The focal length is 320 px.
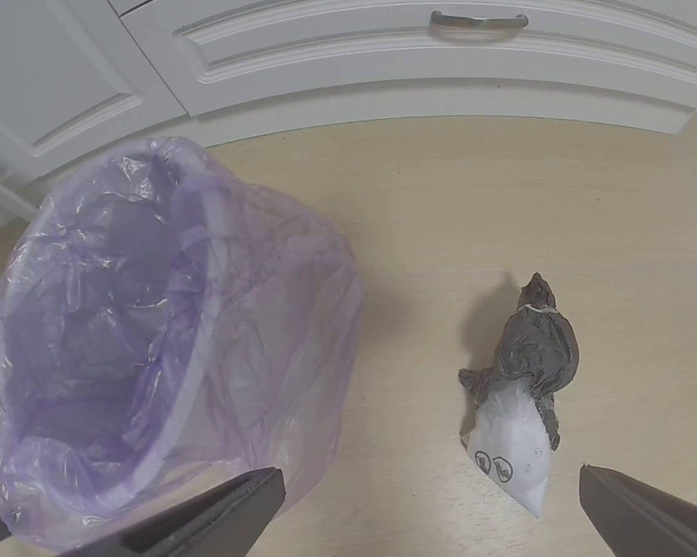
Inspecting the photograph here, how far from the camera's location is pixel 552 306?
0.822 feet

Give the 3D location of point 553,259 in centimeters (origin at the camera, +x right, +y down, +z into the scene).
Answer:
(25.0, -2.8, 34.7)

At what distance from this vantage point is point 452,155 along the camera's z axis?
1.404 ft

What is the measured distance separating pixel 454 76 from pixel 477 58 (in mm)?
39

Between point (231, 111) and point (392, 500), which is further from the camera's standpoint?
point (231, 111)

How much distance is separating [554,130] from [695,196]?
267 mm

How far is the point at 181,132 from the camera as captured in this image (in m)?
0.49

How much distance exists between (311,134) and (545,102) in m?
0.35

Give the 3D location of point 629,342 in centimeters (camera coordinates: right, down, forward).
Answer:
(33.5, 7.1, 28.9)

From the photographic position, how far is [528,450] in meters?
0.22

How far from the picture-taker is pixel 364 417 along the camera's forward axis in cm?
33.8

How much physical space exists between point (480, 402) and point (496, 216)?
0.24 meters

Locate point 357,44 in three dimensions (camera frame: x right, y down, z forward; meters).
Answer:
(-0.002, -0.281, 0.349)

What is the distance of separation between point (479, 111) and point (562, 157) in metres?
0.14

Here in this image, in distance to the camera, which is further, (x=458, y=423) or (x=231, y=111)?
(x=231, y=111)

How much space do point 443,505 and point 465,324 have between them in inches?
8.11

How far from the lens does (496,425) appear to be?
250 mm

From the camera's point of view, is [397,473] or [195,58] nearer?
[397,473]

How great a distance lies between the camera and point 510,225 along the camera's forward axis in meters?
0.38

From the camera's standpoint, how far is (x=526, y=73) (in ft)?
1.13

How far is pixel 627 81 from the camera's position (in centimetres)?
30.1
